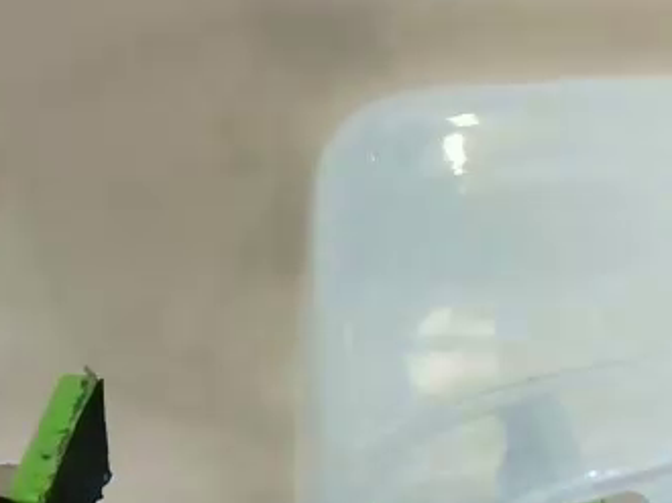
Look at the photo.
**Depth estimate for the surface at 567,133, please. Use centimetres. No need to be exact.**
17cm

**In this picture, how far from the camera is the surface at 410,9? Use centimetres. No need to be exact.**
14cm

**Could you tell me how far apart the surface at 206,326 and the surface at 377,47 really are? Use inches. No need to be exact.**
4in

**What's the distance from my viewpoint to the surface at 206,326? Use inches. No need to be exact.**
8in

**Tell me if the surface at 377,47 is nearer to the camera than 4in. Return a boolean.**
false

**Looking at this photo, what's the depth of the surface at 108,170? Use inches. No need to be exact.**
6in

